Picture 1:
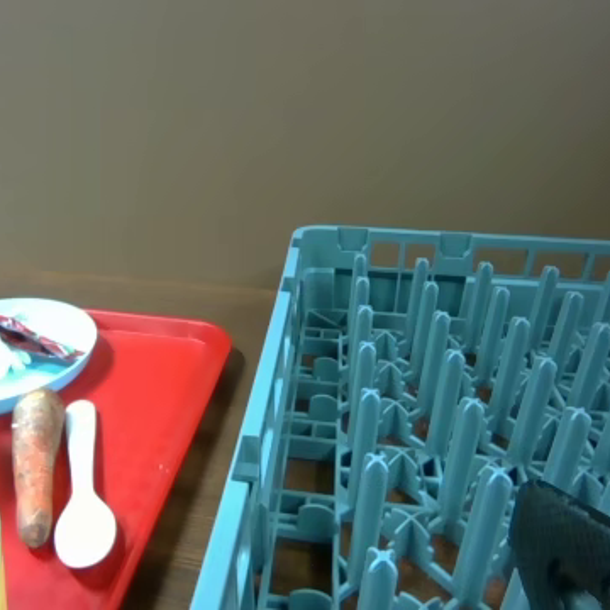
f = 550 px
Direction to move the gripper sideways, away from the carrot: right.
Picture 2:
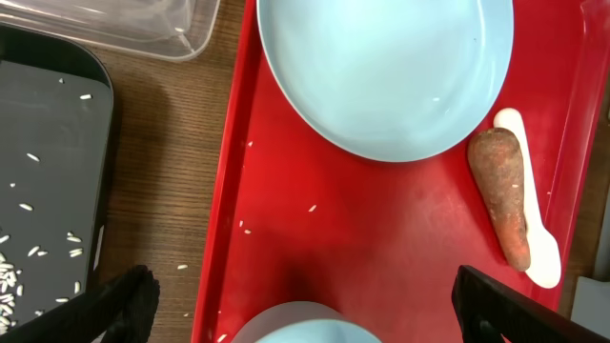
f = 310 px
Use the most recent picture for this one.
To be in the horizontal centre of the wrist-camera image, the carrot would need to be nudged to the left.
